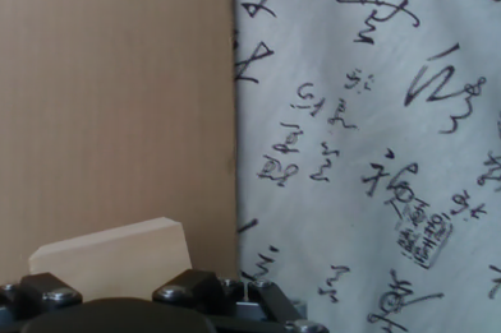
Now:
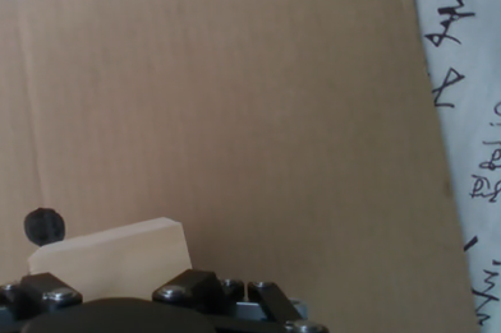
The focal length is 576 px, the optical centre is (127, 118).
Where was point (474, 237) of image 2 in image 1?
[254, 220]
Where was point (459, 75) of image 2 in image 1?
[269, 51]
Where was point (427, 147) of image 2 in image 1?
[217, 118]
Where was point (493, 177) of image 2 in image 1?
[285, 161]
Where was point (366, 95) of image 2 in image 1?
[164, 54]
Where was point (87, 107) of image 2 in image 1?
out of view
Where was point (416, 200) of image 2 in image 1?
[194, 170]
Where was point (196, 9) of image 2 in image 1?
out of view
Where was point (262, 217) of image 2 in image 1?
[31, 164]
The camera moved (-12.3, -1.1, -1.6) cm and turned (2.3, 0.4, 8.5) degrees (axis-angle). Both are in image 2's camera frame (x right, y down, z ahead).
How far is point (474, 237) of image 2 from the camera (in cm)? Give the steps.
In image 1: (254, 220)
Lens distortion: small
Corrected for the turn = (254, 220) rotated by (-2.3, -0.4, -8.5) degrees = (266, 224)
Parallax in x = 266 - 474 = -208 px
Pixels from centre = 266 - 127 = 139 px
Depth = (focal length * move right - pixels from centre * move ahead) / parallax = (576 * (-12.3) - 139 * (-1.6)) / (-208) = (-7084.8 - (-222.4)) / (-208) = -6862.4 / (-208) = 33.0 cm
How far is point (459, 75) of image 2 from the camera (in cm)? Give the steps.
In image 1: (269, 51)
Lens distortion: small
Corrected for the turn = (269, 51) rotated by (-2.3, -0.4, -8.5) degrees = (254, 55)
Parallax in x = 254 - 459 = -205 px
Pixels from centre = 254 - 127 = 127 px
Depth = (focal length * move right - pixels from centre * move ahead) / parallax = (576 * (-12.3) - 127 * (-1.6)) / (-205) = (-7084.8 - (-203.2)) / (-205) = -6881.6 / (-205) = 33.6 cm
